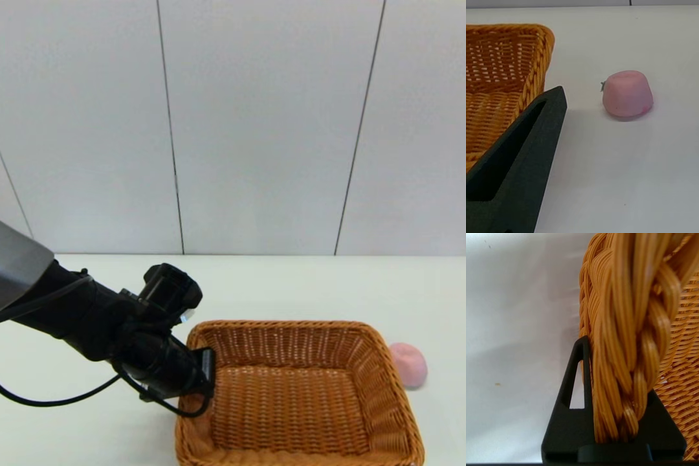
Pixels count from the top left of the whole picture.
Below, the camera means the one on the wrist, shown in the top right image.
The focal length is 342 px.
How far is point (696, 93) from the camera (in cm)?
47.6
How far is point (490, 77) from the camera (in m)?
0.471
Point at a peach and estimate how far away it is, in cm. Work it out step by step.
Location: (627, 94)
Opposite edges: (617, 72), (634, 118)
Size in pixels = √((634 - 617)² + (118 - 72)²) = 49 px
True size ≈ 6.3 cm
Depth = focal length · true size / size in pixels = 342 · 6.3 / 49 = 44.0 cm
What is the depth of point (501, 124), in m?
0.436
